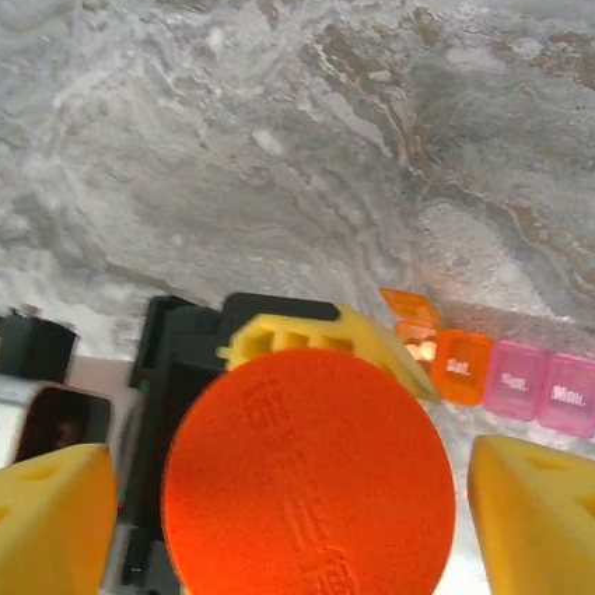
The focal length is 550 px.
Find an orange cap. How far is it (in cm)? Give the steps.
Location: (307, 483)
Endpoints: (165, 471), (450, 471)
Span in pixels = 450 - 165 = 285 px
True span ~ 4.8 cm
Depth = focal length * true span / span in pixels = 550 * 4.8 / 285 = 9.3 cm
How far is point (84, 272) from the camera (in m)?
0.518
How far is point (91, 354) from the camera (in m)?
0.504
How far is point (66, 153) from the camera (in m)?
0.549
